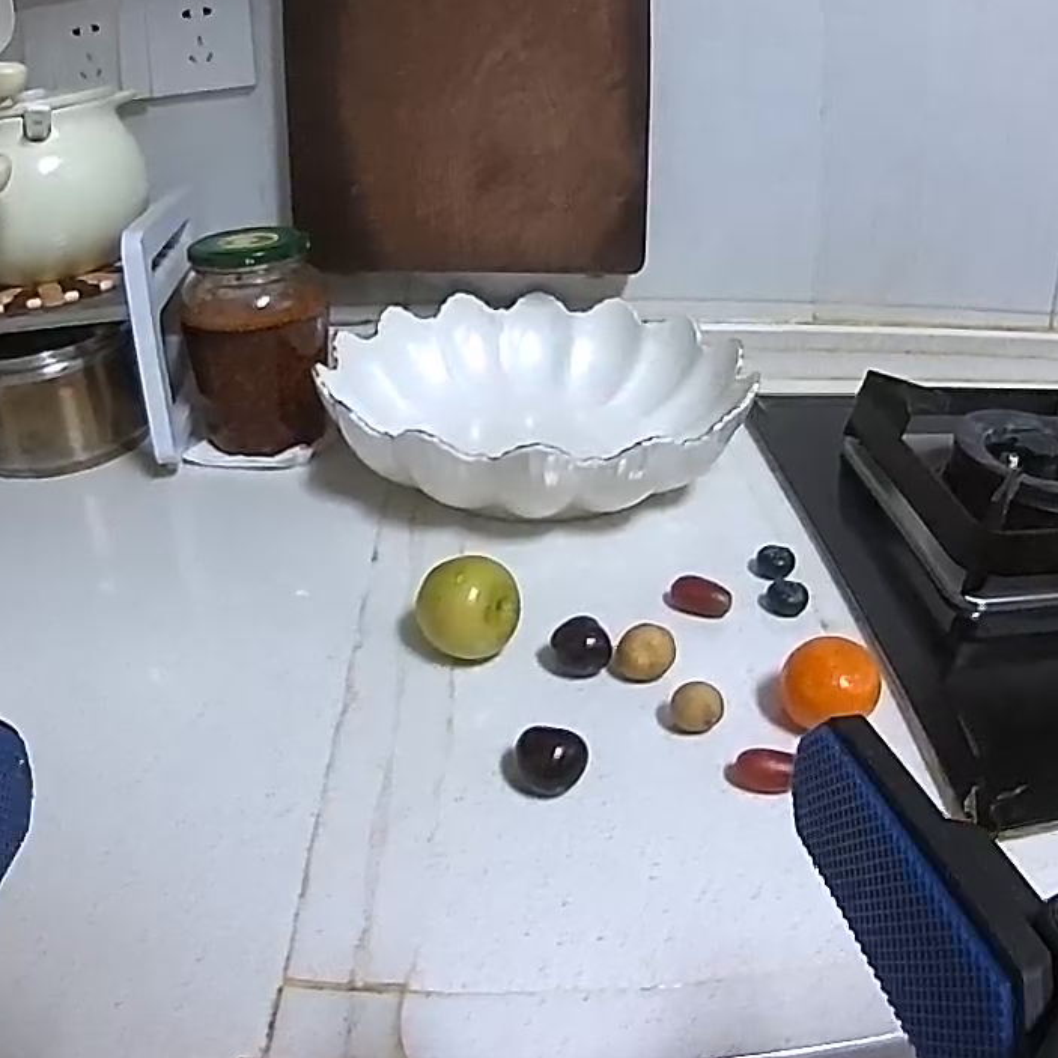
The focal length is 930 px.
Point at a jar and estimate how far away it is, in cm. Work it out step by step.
Location: (253, 342)
Edges: (239, 231), (279, 455)
Size in pixels = sqrt((279 - 239)**2 + (455 - 231)**2) = 228 px
Actual size ~ 15.2 cm
Depth = focal length * actual size / size in pixels = 930 * 15.2 / 228 = 62.0 cm
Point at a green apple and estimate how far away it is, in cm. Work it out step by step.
Location: (468, 610)
Edges: (465, 556), (465, 664)
Size in pixels = 664 - 556 = 108 px
Actual size ~ 4.9 cm
Depth = focal length * actual size / size in pixels = 930 * 4.9 / 108 = 42.2 cm
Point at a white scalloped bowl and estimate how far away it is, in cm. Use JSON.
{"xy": [536, 399], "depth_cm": 67.8}
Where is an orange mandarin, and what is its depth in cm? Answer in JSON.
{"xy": [829, 681], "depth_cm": 35.0}
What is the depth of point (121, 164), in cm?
60.0
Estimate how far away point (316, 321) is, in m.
0.608
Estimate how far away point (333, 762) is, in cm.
37.0
